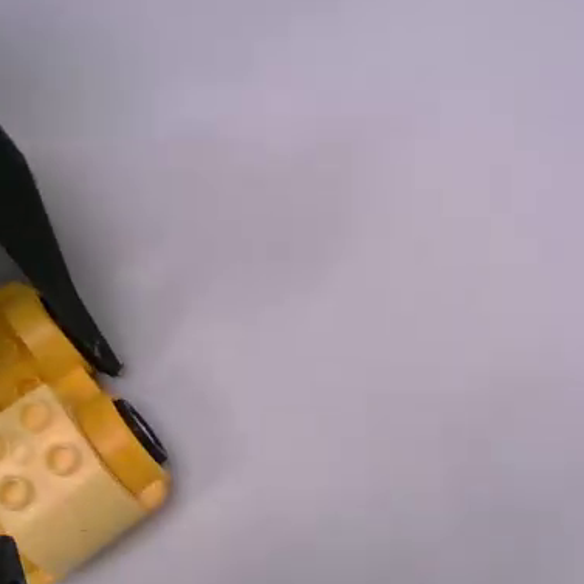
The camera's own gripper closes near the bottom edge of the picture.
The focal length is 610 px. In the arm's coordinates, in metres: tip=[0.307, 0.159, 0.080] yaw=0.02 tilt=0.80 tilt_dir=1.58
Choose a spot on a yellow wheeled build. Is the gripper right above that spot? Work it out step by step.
Yellow wheeled build: pixel (56, 460)
Where the gripper would land: (318, 565)
Offset right in the image ≈ -0.076 m
Offset up in the image ≈ 0.029 m
Image right, in the arm's axes = (cos(yaw), sin(yaw)) = (cos(0.02), sin(0.02)) = (1.000, 0.020)
Image up, in the arm's axes = (-sin(yaw), cos(yaw)) = (-0.020, 1.000)
Move = offset right · image right + offset up · image up = -0.076 · (1.000, 0.020) + 0.029 · (-0.020, 1.000) = (-0.077, 0.027) m
New position = tip + move = (0.307, 0.159) + (-0.077, 0.027) = (0.230, 0.186) m
Length of the move = √((-0.077)² + 0.027²) = 0.082 m
Lined up (within 0.02 m)? 0.082 ≥ 0.02, so no
